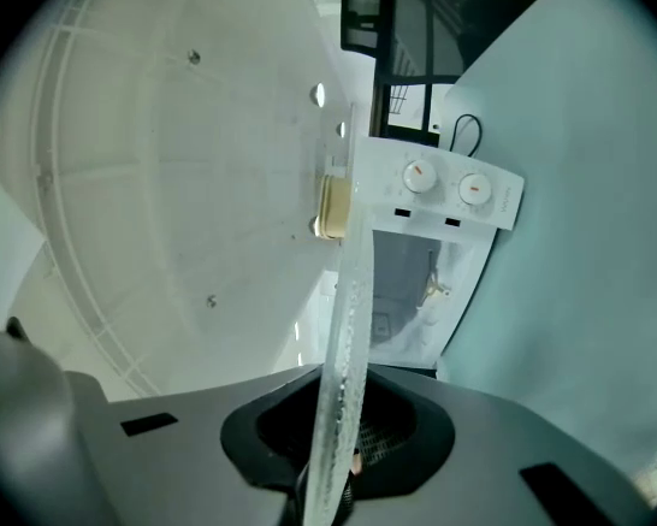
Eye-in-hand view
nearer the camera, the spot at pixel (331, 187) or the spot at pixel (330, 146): the spot at pixel (331, 187)
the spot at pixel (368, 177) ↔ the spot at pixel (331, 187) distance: 0.099 m
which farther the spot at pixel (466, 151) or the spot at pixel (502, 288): the spot at pixel (466, 151)
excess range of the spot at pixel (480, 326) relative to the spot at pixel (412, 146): 0.057 m
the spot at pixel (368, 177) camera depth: 0.211 m
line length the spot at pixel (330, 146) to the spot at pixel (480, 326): 6.498 m
